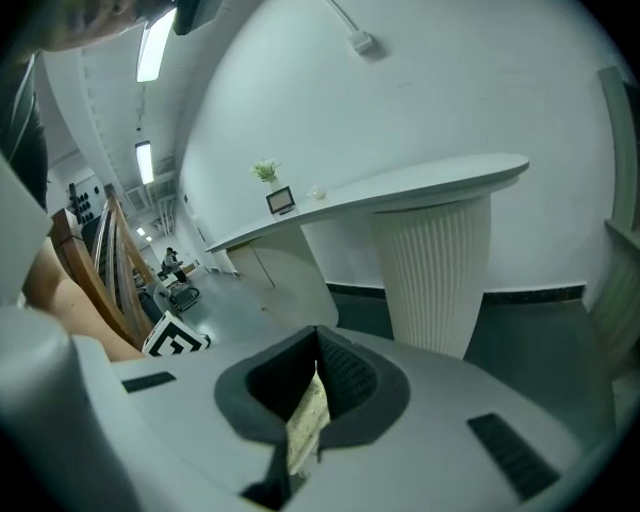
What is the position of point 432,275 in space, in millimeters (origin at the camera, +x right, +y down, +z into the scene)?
(214, 37, 269)

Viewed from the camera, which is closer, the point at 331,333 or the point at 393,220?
the point at 331,333

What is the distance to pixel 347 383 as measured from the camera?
0.076 m

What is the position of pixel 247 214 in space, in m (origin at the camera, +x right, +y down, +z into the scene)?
(-0.701, -0.400, 1.445)

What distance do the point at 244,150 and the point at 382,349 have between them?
1.424 m

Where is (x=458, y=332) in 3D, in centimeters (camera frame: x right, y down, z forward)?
(34.9, 19.6, 31.2)

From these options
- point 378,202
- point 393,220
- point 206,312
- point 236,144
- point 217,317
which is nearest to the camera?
point 378,202

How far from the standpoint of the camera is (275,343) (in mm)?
85

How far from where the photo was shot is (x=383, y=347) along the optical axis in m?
0.078

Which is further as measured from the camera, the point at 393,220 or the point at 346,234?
the point at 346,234

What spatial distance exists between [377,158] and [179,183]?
3.695 m

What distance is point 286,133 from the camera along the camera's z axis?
2.544ft

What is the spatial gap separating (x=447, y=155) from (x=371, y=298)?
0.923 metres

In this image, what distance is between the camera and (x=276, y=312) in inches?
30.26

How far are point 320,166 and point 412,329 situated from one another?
0.831 meters

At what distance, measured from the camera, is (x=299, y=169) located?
868mm

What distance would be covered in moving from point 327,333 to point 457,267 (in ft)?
0.933

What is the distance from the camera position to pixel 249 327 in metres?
1.314

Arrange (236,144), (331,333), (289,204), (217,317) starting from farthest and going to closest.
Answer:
1. (217,317)
2. (236,144)
3. (289,204)
4. (331,333)

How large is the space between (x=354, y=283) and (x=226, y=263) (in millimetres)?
2588

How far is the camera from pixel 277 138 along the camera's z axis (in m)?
0.827

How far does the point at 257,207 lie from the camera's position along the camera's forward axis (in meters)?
1.297

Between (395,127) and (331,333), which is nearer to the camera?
(331,333)
